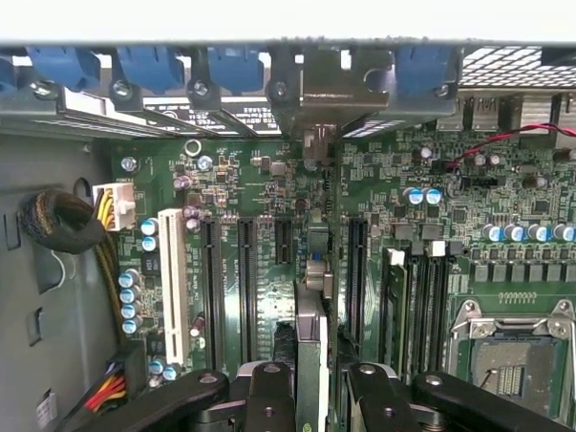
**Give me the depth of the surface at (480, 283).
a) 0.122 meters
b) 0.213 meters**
b)

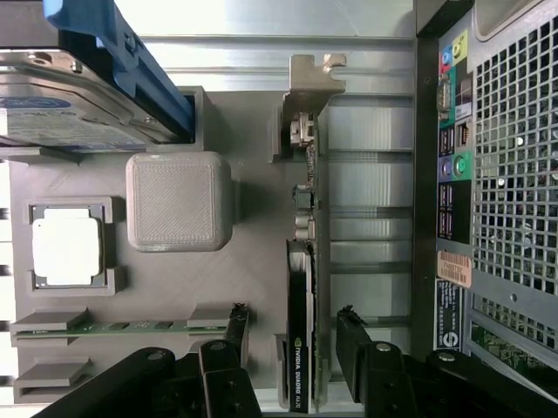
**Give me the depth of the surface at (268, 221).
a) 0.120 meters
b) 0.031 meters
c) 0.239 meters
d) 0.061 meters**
c)

